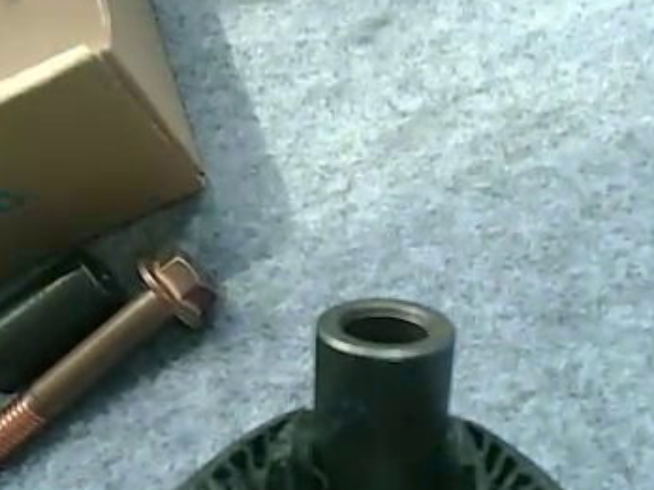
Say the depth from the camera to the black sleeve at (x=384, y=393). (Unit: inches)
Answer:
It's 3.9 in away.
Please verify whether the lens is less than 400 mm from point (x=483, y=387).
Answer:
yes
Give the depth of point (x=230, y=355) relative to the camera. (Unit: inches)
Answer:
Approximately 7.7 in.
